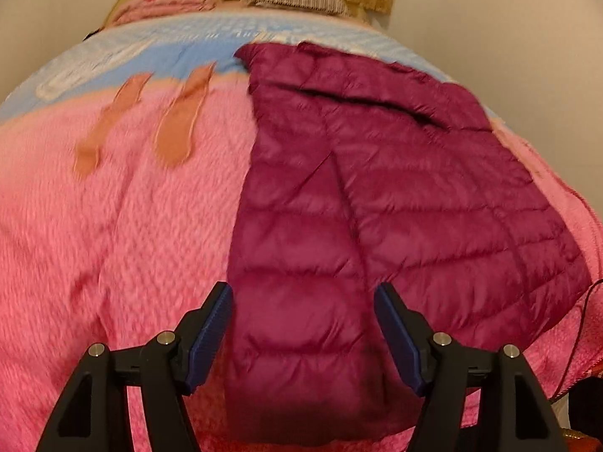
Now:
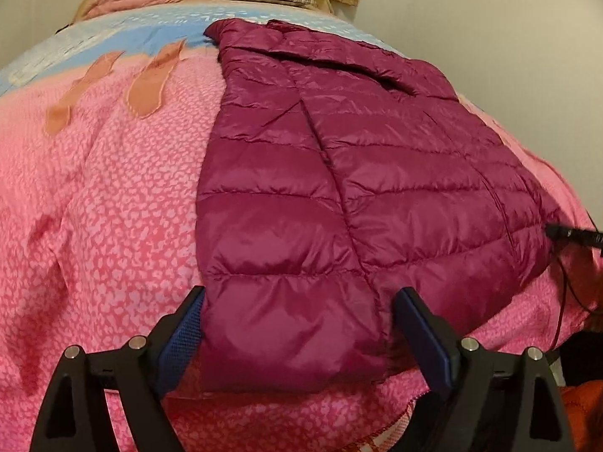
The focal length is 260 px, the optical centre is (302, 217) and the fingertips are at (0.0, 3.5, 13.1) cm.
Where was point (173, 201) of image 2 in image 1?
[205, 271]
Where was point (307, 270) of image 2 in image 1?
[325, 350]
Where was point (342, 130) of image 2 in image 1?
[371, 193]
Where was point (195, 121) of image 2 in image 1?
[225, 178]
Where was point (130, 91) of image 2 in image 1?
[159, 132]
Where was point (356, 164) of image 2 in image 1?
[382, 236]
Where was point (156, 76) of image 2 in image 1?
[185, 112]
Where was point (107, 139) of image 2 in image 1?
[137, 196]
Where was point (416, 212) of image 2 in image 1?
[434, 288]
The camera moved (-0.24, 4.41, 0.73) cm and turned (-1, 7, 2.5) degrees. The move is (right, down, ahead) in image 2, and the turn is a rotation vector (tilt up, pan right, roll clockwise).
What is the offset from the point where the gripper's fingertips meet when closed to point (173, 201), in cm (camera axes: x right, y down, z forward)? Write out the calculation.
Same point in image 1: (205, 271)
Lens distortion: too large to triangulate
Depth ≈ 13.7 cm
Right of the camera ≈ -7.4 cm
Down from the camera ≈ -0.9 cm
Offset = (right, down, depth) − fingertips = (-7.4, -0.9, 13.7) − (0.0, 3.5, 13.1) = (-7.4, -4.4, 0.6) cm
Between the fingers? no
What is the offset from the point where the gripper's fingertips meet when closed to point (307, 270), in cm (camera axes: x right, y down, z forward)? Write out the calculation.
Same point in image 1: (325, 350)
Lens distortion: too large to triangulate
Depth ≈ 12.1 cm
Right of the camera = (x − centre x) × depth / focal length = (307 − 302) × 12.1 / 260 = 0.2 cm
Down from the camera = (y − centre y) × depth / focal length = (270 − 217) × 12.1 / 260 = 2.5 cm
Offset = (right, down, depth) − fingertips = (0.2, 2.5, 12.1) − (0.0, 3.5, 13.1) = (0.2, -1.0, -1.0) cm
Between the fingers? maybe
